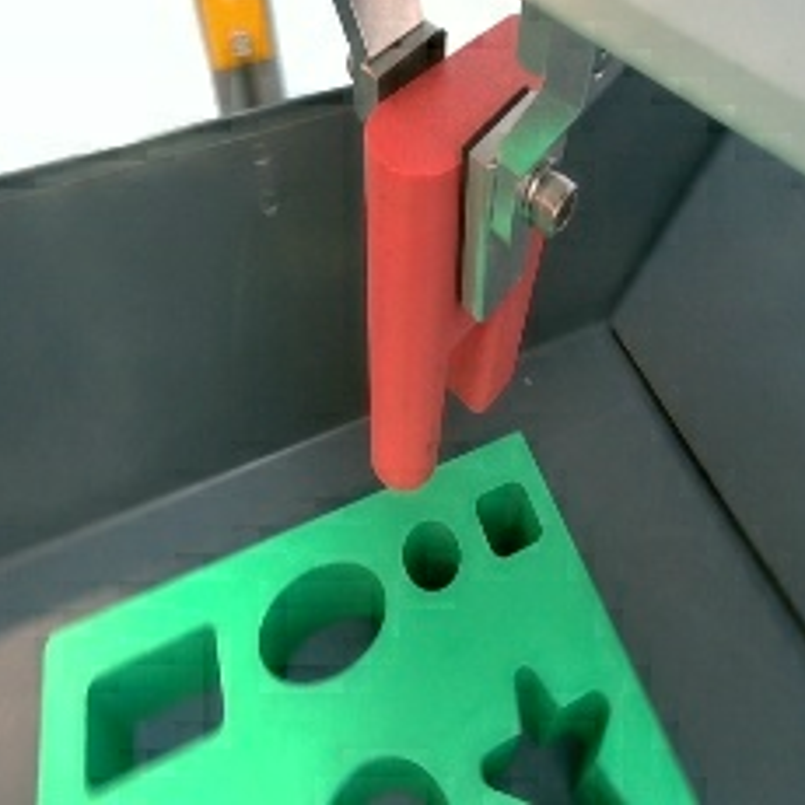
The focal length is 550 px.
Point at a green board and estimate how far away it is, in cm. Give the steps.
Pixel: (467, 617)
Edges: (85, 621), (607, 621)
Span in the image = 607 − 85 = 522 px
Real span ≈ 22.4 cm
Distance = focal length × real span / span in the image = 550 × 22.4 / 522 = 23.6 cm
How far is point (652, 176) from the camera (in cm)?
35.1
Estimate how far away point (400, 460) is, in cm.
16.7
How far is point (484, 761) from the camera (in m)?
0.21
